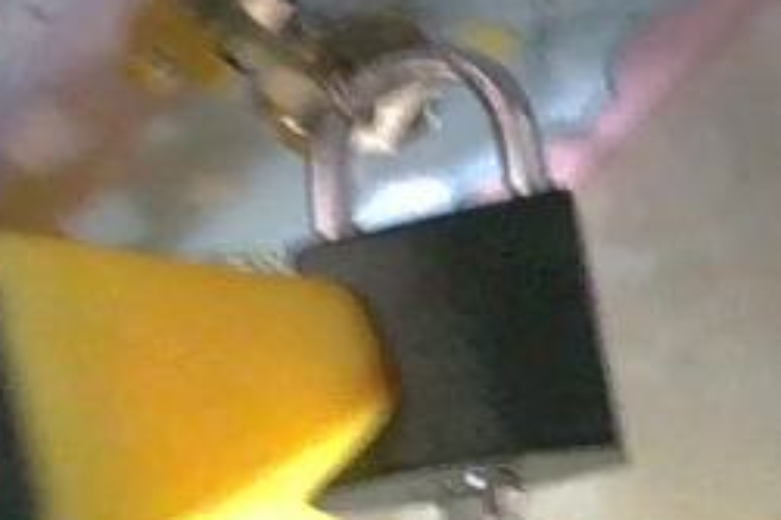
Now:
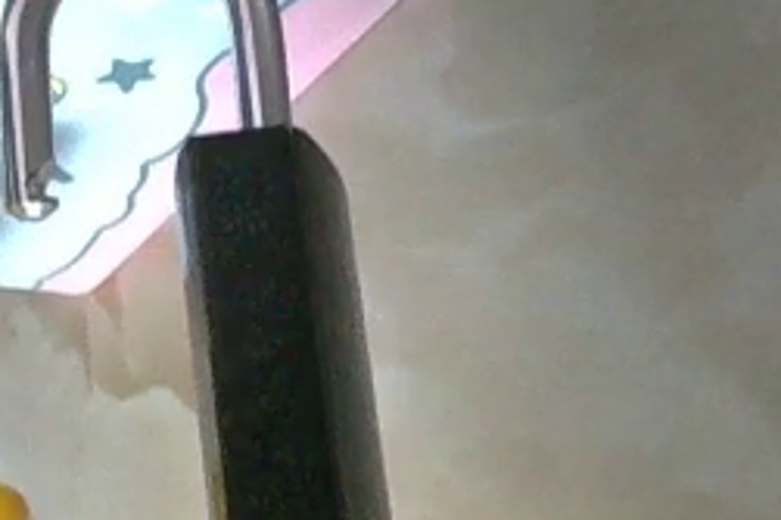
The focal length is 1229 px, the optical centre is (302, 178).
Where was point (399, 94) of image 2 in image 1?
hidden
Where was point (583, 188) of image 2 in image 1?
[746, 281]
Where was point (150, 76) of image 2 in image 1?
hidden
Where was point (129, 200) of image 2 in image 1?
hidden
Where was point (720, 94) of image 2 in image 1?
out of view
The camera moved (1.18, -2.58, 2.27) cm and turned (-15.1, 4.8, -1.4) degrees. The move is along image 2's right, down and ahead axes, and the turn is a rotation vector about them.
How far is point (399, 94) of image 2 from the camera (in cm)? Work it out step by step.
In image 1: hidden, so can't triangulate
Depth by eye ≈ 14.4 cm
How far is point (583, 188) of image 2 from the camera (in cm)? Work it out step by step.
In image 1: (746, 281)
Lens distortion: small
With the camera's turn undone = (746, 281) rotated by (15.1, -4.8, 1.4) degrees = (638, -35)
Parallax in y = -35 − 188 = -223 px
Pixels from centre = -35 − 178 = -213 px
Depth = (focal length × move down − pixels from centre × move ahead) ÷ parallax = (1229 × (-2.58) − (-213) × 2.27) ÷ (-223) = (-3170.82 − (-483.51)) ÷ (-223) = -2687.31 ÷ (-223) = 12.1 cm
